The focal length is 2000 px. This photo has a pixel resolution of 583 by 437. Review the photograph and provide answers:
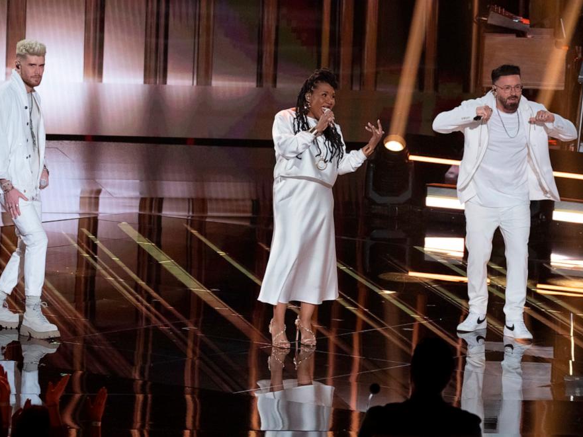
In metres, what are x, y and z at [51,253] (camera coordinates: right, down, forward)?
(-1.99, 0.29, 16.60)

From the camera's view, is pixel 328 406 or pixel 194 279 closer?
pixel 328 406

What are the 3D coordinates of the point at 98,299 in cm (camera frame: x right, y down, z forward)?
(-134, 56, 1383)

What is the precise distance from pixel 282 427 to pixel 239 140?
3143cm

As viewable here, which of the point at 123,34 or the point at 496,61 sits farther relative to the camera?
the point at 123,34

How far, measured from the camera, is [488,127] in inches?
507

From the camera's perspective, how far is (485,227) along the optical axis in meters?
13.0

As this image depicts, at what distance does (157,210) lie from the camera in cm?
2170

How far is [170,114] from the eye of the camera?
130 feet

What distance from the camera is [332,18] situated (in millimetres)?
40692

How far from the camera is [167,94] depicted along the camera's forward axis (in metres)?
39.6

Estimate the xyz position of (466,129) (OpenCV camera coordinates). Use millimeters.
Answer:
(1130, -571, 12904)

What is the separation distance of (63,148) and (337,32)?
322 inches

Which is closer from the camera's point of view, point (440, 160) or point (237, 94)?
point (440, 160)

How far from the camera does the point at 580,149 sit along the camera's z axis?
23.5 meters

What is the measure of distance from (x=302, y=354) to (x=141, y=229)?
7.68m

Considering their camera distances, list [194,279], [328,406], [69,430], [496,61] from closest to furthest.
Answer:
[69,430], [328,406], [194,279], [496,61]

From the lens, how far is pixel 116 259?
53.8 feet

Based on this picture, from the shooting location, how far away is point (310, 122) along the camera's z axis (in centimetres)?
1200

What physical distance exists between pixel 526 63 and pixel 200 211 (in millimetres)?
4361

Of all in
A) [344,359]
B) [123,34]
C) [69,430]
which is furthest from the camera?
[123,34]

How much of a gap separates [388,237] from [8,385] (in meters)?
13.0

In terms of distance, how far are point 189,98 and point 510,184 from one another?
2713 centimetres
